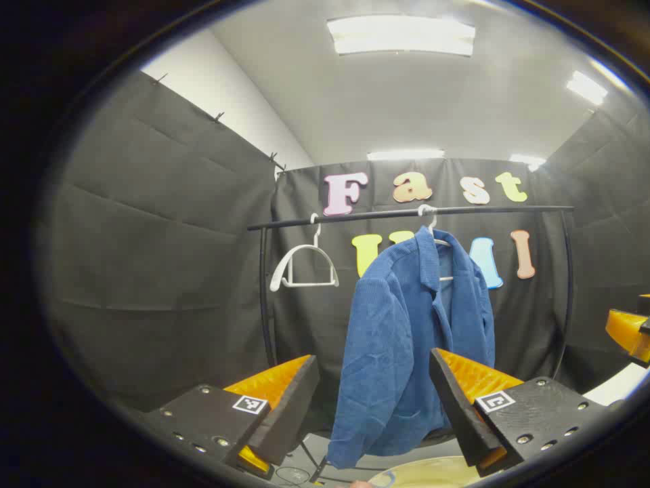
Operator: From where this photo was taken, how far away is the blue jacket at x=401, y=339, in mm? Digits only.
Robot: 326
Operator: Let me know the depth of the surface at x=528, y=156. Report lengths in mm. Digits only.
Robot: 1725
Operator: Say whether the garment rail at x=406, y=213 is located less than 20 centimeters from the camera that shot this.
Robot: no
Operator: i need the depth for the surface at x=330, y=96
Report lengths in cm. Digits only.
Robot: 182.0
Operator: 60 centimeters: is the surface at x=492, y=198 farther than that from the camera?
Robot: yes
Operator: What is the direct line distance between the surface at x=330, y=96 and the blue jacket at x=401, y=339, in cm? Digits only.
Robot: 248.3
